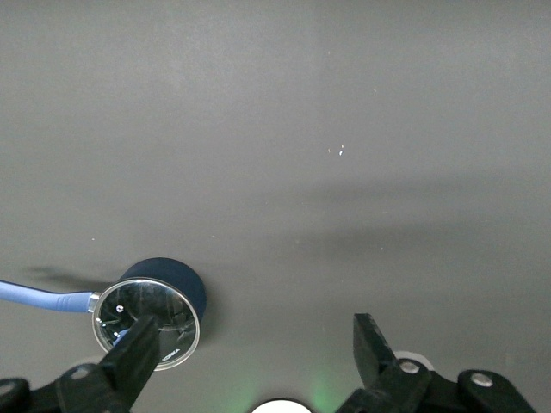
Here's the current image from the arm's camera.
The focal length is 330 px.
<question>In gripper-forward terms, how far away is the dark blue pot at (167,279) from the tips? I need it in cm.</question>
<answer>Approximately 37.3 cm</answer>
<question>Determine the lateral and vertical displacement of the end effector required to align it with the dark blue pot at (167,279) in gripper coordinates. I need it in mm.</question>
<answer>171 mm left, then 83 mm down</answer>
